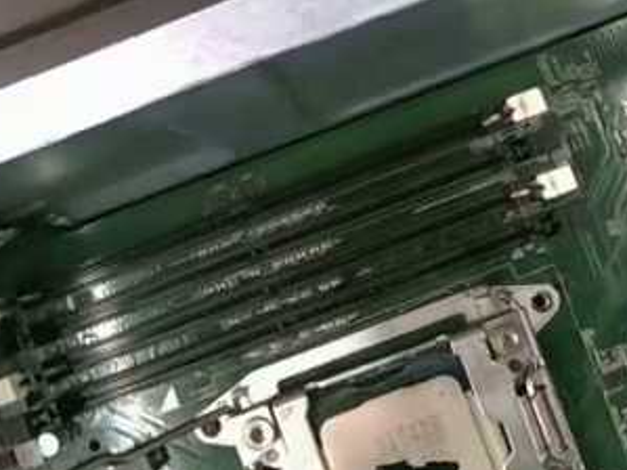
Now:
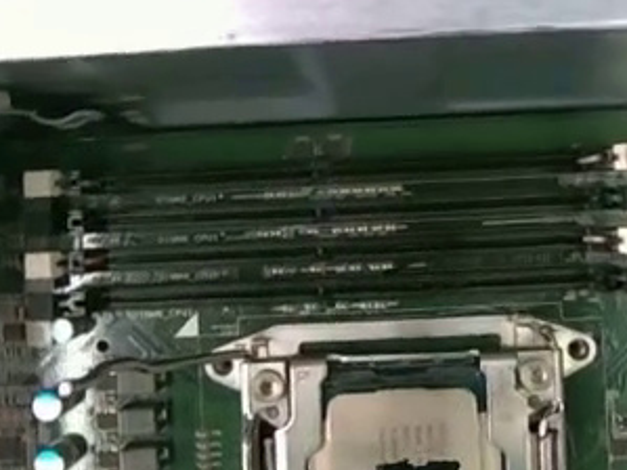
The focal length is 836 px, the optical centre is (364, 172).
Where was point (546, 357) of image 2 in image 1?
[512, 320]
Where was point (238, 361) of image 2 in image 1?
[224, 418]
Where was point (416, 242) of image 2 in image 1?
[355, 250]
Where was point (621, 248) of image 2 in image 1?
[545, 194]
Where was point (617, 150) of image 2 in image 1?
[511, 102]
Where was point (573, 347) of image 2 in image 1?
[536, 301]
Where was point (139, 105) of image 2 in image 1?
[49, 209]
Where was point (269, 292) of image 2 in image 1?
[232, 343]
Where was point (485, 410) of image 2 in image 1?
[470, 388]
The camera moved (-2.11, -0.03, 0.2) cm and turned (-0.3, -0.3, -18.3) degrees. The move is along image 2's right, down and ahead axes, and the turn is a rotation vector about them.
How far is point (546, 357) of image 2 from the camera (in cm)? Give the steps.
Same point in image 1: (512, 320)
Lens distortion: small
Without the rotation = (512, 320) rotated by (0.3, 0.3, 18.3) degrees = (463, 355)
Shift in x = 463 − 546 = -83 px
Pixels from centre = 463 − 364 = 99 px
Depth = (focal length × move right − pixels from centre × move ahead) / shift = (836 × (-2.11) − 99 × 0.2) / (-83) = (-1763.96 − 19.8) / (-83) = -1783.76 / (-83) = 21.5 cm
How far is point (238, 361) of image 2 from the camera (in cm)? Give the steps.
Same point in image 1: (224, 418)
Lens distortion: small
Without the rotation = (224, 418) rotated by (0.3, 0.3, 18.3) degrees = (159, 358)
Shift in x = 159 − 238 = -79 px
Pixels from centre = 159 − 364 = -205 px
Depth = (focal length × move right − pixels from centre × move ahead) / shift = (836 × (-2.11) − (-205) × 0.2) / (-79) = (-1763.96 − (-41)) / (-79) = -1722.96 / (-79) = 21.8 cm
